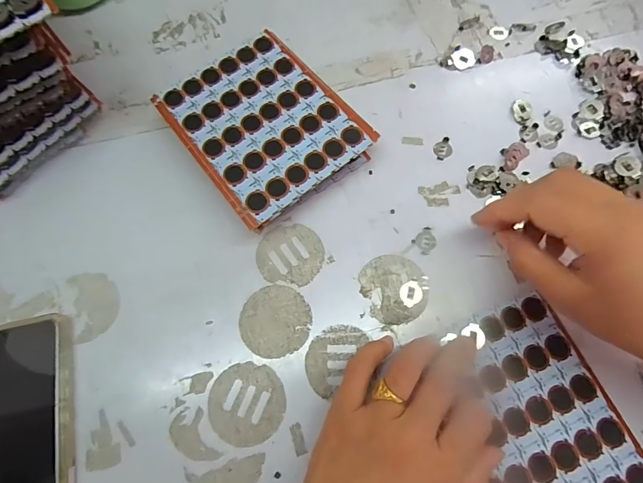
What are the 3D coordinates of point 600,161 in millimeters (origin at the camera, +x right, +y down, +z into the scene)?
(243, -69, 313)

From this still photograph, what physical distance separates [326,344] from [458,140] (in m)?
0.213

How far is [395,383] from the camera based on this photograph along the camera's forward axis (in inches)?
8.42

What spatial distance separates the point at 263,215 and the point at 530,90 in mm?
278

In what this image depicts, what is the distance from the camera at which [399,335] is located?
0.271 meters

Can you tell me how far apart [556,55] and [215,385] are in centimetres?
43.3

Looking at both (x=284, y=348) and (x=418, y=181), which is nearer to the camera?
(x=284, y=348)

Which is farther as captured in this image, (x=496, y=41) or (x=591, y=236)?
(x=496, y=41)

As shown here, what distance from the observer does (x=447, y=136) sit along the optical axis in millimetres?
325

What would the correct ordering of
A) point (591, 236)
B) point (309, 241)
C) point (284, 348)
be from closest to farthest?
1. point (591, 236)
2. point (284, 348)
3. point (309, 241)

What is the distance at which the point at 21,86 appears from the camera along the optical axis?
0.255 m

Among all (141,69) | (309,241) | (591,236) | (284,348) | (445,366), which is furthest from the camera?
(141,69)

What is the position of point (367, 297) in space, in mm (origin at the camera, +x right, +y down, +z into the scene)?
(36, 44, 281)

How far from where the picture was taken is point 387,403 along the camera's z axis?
21.4 cm

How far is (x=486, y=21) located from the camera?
0.369m

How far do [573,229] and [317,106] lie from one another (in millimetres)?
201

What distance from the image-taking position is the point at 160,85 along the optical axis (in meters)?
0.349

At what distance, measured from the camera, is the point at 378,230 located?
299mm

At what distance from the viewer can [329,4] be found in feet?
1.256

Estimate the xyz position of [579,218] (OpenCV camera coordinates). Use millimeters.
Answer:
(142, -13, 198)

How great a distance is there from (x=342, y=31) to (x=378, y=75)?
2.60 inches

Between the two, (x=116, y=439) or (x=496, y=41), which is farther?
(x=496, y=41)

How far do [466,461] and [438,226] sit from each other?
0.166 m
